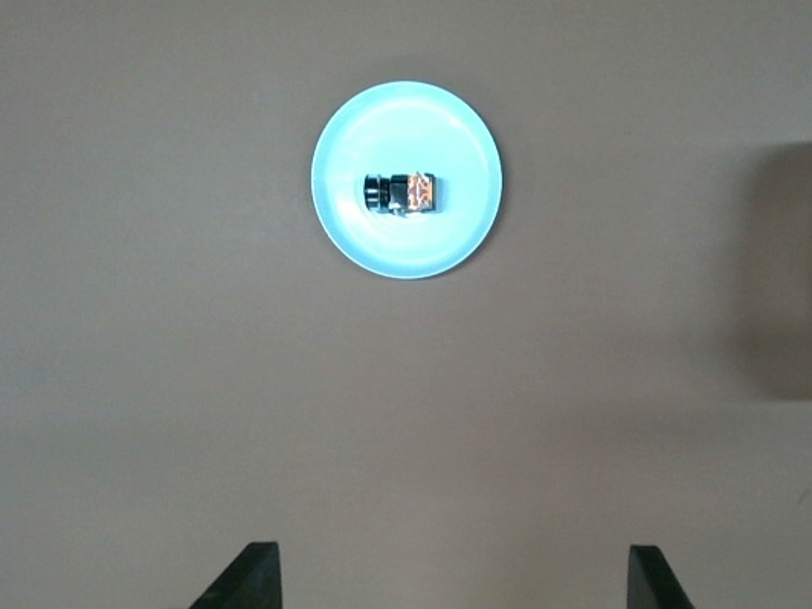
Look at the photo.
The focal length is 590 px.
### how wide the blue plate at [403, 127] is?
Best guess: 18.5 centimetres.

### i need the depth for the blue plate at [403, 127]
Depth: 57.5 centimetres.

